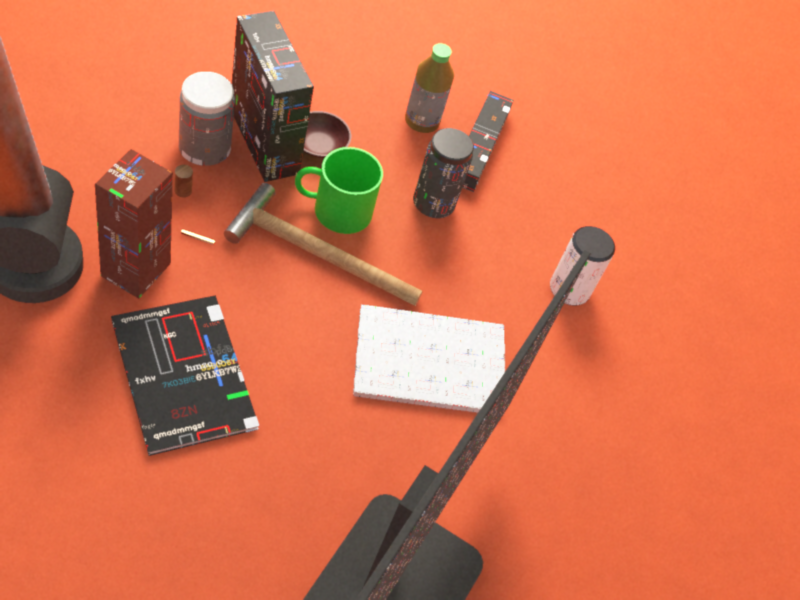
Query: If you stretched a string from the mug seen at (x=348, y=177) straight to the can seen at (x=593, y=266), how long would it be? Round it.
Result: 0.4 m.
Query: If you stretched a string from the box seen at (x=270, y=95) straight to the book seen at (x=183, y=374), how long would it be? Round it.
Result: 0.4 m.
Query: If you stretched a string from the spot at pixel (x=200, y=323) straight to the spot at pixel (x=187, y=116), how long would it be? Round it.
Result: 0.3 m.
Query: If you stretched a string from the spot at pixel (x=441, y=564) straight to the spot at pixel (x=44, y=221), how long would it be? Round it.
Result: 0.7 m.
Query: If you stretched a string from the spot at pixel (x=39, y=95) straight to the spot at pixel (x=331, y=586), how long would it be? Round it.
Result: 0.9 m.
Query: Estimate the camera's range to the spot at pixel (x=331, y=586). Round it.
Result: 1.4 m.
Query: How far does the camera sit from the book seen at (x=183, y=374)? Round it.
Result: 1.5 m.
Query: How far does the can seen at (x=593, y=266) lie from the point of view of this shot? Round it.
Result: 1.6 m.
